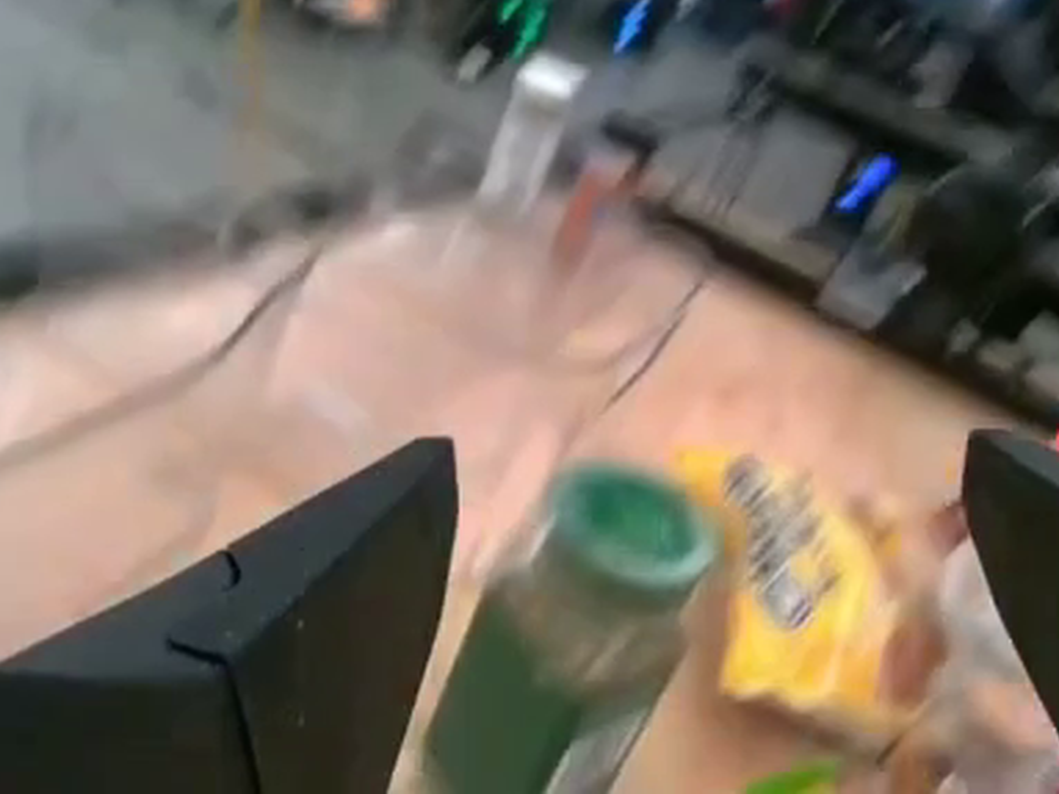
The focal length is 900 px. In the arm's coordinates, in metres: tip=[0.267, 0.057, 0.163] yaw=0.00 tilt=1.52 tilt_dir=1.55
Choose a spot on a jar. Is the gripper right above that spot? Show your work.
Jar: pixel (601, 601)
Spot straight below the gripper: below the image
Gap right in the image: about 0.016 m
Gap up in the image: about 0.068 m
Image right, in the arm's axes = (cos(yaw), sin(yaw)) = (cos(0.00), sin(0.00)) = (1.000, 0.000)
Image up, in the arm's axes = (-sin(yaw), cos(yaw)) = (0.000, 1.000)
Move = gap right * image right + gap up * image up = 0.016 * (1.000, 0.000) + 0.068 * (0.000, 1.000) = (0.016, 0.068) m
Target = tip + move = (0.267, 0.057) + (0.016, 0.068) = (0.283, 0.125) m
Length of the move = sqrt(0.016^2 + 0.068^2) = 0.070 m
Lined up (within 0.02 m)? 0.070 >= 0.02, so no
